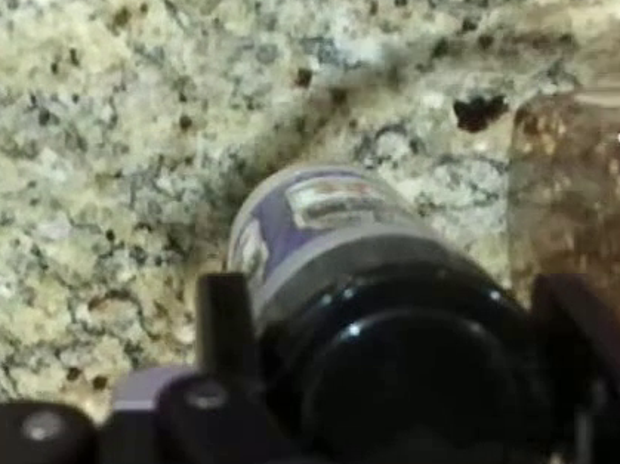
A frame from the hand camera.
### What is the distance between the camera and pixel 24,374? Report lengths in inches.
Roughly 11.8 in from the viewpoint.

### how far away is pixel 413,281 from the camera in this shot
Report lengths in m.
About 0.155 m from the camera.

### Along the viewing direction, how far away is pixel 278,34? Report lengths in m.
That's 0.289 m.

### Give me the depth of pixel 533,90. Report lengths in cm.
Approximately 29.9 cm.

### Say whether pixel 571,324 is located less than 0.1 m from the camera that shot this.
No

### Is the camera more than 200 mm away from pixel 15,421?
No

